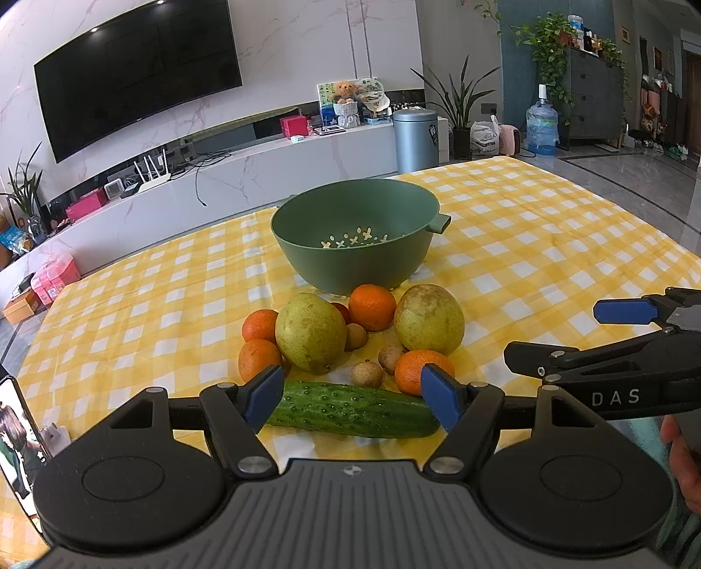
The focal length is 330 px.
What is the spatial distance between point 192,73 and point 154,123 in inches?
14.55

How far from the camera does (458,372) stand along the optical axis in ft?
0.89

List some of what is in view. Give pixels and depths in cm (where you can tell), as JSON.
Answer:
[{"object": "metal bin", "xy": [414, 139], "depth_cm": 160.5}, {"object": "grey tile floor", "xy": [635, 170]}, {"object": "green colander bowl", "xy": [355, 236], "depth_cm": 47.5}, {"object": "cucumber", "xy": [353, 409], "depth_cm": 22.0}, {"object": "phone", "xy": [15, 438]}, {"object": "white TV bench", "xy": [263, 174], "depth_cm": 164.9}]

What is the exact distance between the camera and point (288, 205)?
1.350 ft

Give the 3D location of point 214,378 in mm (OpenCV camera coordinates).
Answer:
(-137, 85, 296)

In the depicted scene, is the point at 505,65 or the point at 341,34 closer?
the point at 341,34

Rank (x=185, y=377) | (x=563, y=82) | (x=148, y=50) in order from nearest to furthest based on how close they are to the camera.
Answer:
(x=185, y=377) < (x=148, y=50) < (x=563, y=82)

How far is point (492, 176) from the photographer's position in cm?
63.5

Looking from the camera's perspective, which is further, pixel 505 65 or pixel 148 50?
pixel 505 65

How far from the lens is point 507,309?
32.1 cm

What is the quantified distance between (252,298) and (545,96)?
2.71 m

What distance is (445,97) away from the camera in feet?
5.96

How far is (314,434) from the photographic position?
0.24m

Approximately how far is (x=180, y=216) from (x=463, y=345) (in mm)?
1724

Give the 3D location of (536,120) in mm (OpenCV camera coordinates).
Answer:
(1434, -1340, 1983)

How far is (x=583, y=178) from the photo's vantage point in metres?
1.72

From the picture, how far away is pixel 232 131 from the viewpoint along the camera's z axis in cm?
170.5

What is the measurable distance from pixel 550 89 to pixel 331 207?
9.101ft
